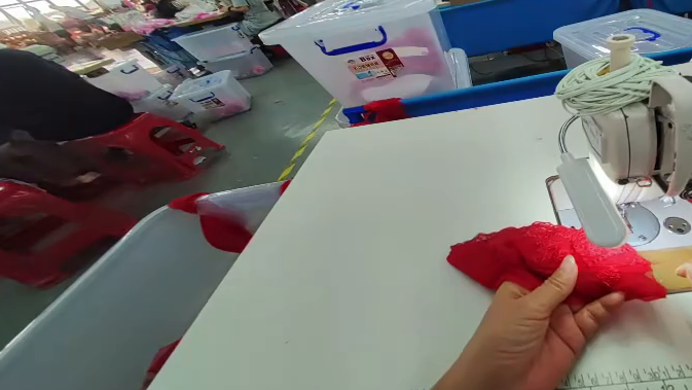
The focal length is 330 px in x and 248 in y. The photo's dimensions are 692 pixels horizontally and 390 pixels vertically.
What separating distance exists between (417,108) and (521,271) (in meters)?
0.51

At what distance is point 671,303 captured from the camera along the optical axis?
8.78 inches

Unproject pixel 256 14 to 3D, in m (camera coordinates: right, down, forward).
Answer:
(-1.089, -2.741, 4.053)

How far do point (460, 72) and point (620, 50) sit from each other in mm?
916

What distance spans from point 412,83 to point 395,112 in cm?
24.1

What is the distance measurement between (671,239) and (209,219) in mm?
991

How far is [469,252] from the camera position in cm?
33.4

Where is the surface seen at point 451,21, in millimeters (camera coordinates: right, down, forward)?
(393, -1018, 1274)

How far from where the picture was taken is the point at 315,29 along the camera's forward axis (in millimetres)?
735

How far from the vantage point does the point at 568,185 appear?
0.21 metres

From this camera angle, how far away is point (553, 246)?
0.26m

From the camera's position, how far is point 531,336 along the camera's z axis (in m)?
0.22

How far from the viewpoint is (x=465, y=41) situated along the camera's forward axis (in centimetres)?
145.8

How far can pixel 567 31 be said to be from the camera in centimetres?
87.5

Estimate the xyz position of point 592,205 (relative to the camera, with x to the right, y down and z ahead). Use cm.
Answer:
(15.5, 1.8, 18.8)

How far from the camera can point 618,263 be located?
208 millimetres
